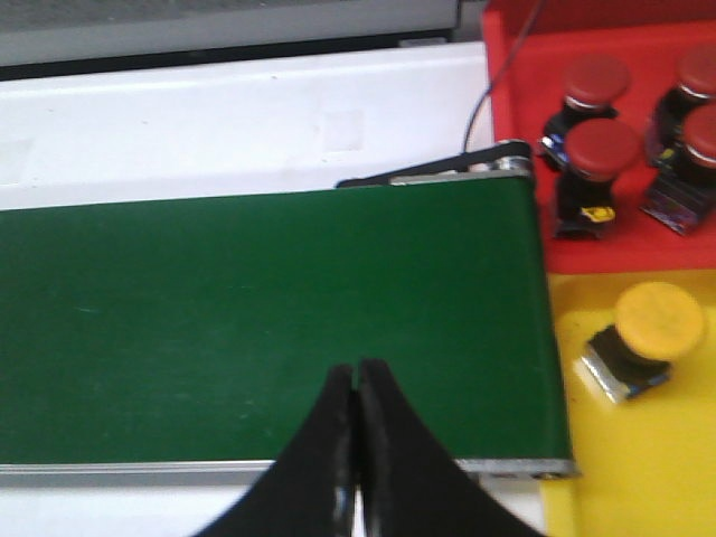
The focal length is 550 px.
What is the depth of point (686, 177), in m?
0.31
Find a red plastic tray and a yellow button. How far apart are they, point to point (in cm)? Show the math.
Red plastic tray: at (640, 243), depth ≈ 34.3 cm
Yellow button: at (660, 323), depth ≈ 24.5 cm
Offset across the image ≈ 5.6 cm
Depth offset = 34.3 - 24.5 = 9.8 cm
Straight-line distance = √(offset across the image² + depth offset²) = √(5.6² + 9.8²) = 11.3 cm
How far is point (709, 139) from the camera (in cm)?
28.6
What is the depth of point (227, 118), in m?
0.45
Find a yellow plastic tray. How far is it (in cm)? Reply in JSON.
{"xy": [644, 450], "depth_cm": 29.0}
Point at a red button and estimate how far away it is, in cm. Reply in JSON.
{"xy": [595, 78], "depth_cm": 31.7}
